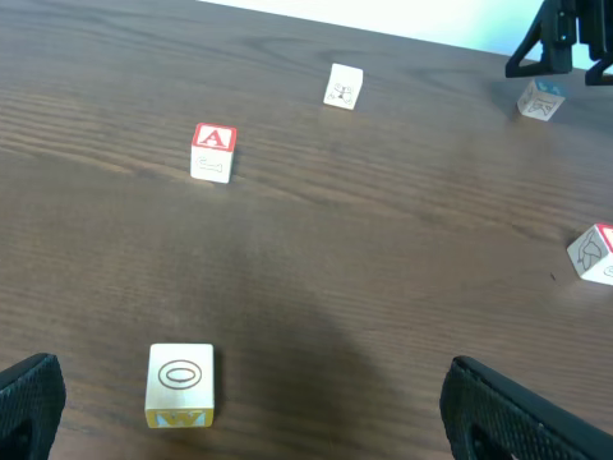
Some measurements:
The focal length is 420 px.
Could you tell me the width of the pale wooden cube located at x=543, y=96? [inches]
To grasp the pale wooden cube located at x=543, y=96, the gripper must open about 1.5 in.
